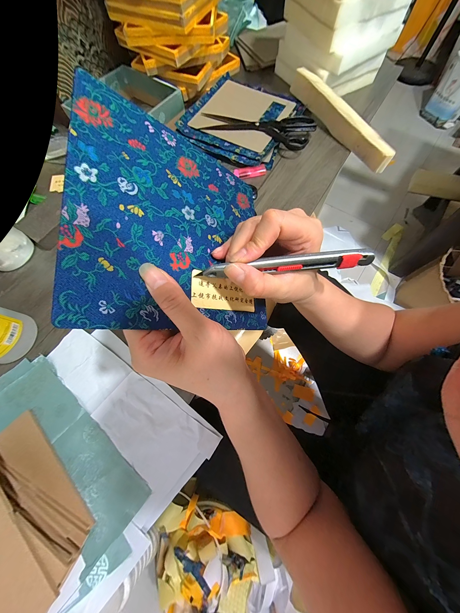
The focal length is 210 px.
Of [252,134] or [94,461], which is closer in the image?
[94,461]

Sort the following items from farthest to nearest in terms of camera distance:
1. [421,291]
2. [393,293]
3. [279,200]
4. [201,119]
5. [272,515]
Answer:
[393,293]
[421,291]
[201,119]
[279,200]
[272,515]

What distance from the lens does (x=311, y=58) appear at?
44.4 centimetres

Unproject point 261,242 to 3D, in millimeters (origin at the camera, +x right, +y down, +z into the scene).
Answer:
(24, -48, 159)

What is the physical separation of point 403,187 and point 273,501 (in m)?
1.809

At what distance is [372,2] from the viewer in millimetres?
373

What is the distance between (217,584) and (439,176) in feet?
6.050

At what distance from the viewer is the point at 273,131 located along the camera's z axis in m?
0.435

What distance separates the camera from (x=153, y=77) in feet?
1.491

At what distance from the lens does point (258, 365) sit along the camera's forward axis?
98.4 cm

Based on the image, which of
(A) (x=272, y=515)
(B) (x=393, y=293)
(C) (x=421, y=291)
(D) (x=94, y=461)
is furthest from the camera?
(B) (x=393, y=293)

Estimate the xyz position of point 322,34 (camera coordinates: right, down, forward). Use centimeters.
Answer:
(17.7, -52.2, 40.3)

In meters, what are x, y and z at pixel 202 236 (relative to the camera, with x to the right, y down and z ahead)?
(-0.025, -0.063, 0.189)

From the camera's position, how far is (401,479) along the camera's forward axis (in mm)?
185

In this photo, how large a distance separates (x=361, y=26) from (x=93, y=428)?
2.691ft

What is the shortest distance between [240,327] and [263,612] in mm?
1050

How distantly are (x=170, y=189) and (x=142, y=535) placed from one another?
37.4cm

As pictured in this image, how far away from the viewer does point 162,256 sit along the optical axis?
6.40 inches

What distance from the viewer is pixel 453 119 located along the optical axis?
4.936 feet

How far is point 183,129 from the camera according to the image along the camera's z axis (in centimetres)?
44.8

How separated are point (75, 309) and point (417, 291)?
1.246m

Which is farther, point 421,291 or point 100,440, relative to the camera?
point 421,291

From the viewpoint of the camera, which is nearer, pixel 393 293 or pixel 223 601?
pixel 223 601
